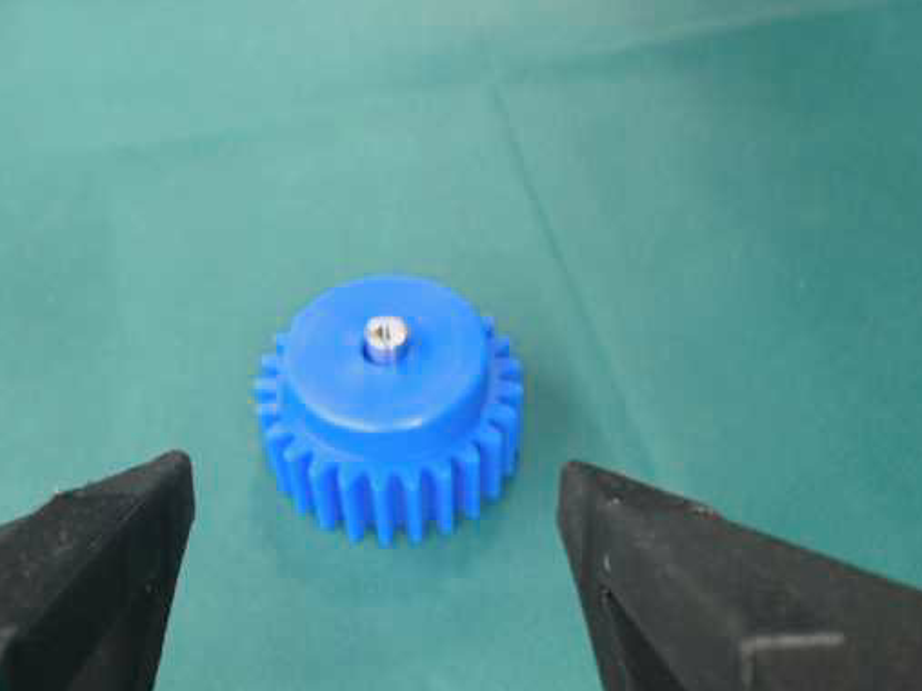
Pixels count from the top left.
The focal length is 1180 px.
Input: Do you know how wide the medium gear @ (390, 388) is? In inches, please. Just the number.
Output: 3.0
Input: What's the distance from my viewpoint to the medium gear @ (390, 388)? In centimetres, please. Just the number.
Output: 32.9
